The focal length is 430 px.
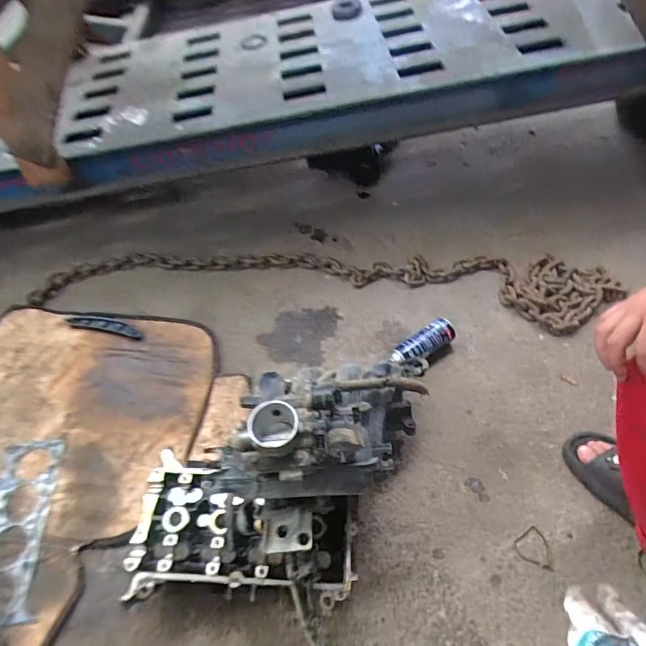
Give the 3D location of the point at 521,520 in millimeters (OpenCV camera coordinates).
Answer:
(359, 357, 775)

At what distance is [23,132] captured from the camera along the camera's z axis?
3.286 feet

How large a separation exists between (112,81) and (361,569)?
1.553 metres

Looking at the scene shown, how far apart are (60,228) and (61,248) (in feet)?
0.263

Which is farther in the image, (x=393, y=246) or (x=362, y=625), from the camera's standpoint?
(x=393, y=246)

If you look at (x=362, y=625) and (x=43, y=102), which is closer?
(x=362, y=625)

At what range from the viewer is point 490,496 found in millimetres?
803

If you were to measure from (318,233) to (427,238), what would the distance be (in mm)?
325

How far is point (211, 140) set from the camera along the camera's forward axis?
1102mm

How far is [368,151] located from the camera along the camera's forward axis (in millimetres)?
1297

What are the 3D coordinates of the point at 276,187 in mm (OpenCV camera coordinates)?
(-149, -432, 1361)

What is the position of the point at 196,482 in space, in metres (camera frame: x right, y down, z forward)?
(-0.219, 0.277, 0.743)

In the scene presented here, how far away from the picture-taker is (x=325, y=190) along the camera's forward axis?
4.483 ft

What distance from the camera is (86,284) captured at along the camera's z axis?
122.7cm

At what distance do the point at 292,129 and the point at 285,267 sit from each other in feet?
1.142

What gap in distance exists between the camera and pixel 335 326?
1.061 m

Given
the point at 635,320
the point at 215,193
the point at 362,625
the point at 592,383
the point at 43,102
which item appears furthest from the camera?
the point at 215,193

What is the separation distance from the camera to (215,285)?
1.170 metres

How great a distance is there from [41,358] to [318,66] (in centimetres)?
104.6

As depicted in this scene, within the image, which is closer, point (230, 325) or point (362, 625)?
point (362, 625)

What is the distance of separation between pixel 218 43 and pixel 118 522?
152.3cm

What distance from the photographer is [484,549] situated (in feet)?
2.476

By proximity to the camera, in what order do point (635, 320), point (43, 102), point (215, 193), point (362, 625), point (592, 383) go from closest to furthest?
point (635, 320) < point (362, 625) < point (592, 383) < point (43, 102) < point (215, 193)
